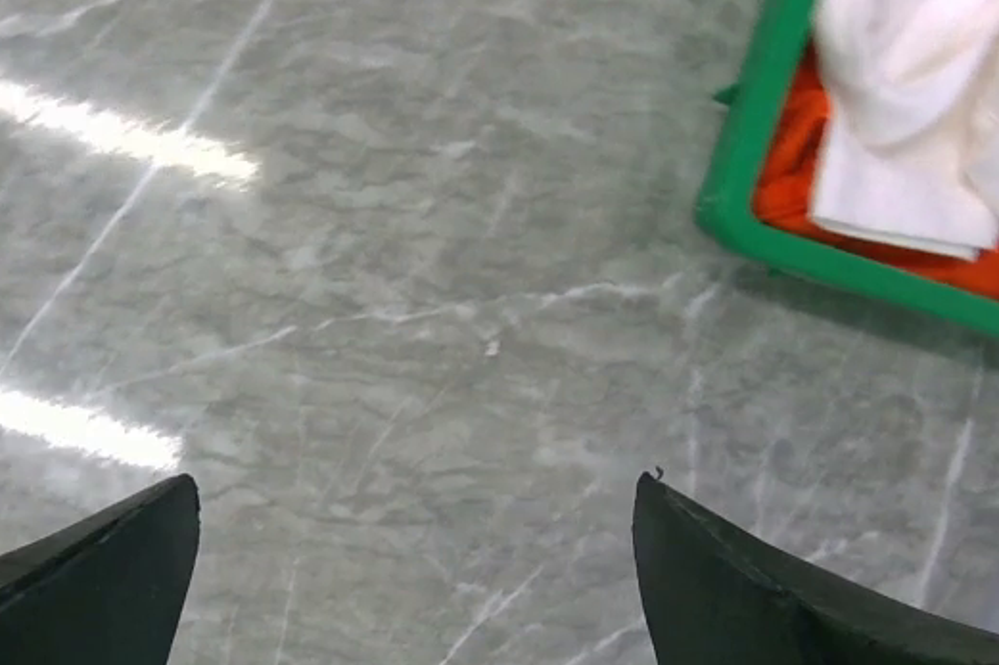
* **side offset from the jaws to the white cloth at (911, 18):** right by 168 millimetres
* **forward gap from the jaw tips along the tool axis to the white cloth at (911, 18):** 188 millimetres
